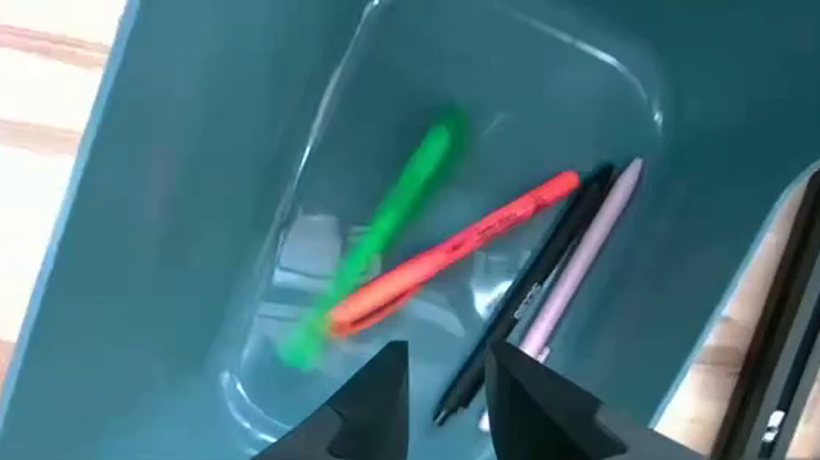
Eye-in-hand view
Pointing the fingers straight at the bin at (182, 230) calls for a shift of 0.088 m left and 0.010 m up.
To line up with the dark pen at (528, 281), the gripper must shift right.
The TCP must translate sideways to align with the green pen at (383, 243), by 0.022 m left.
Measured against the claw, the red-orange pen at (459, 251) lies right.
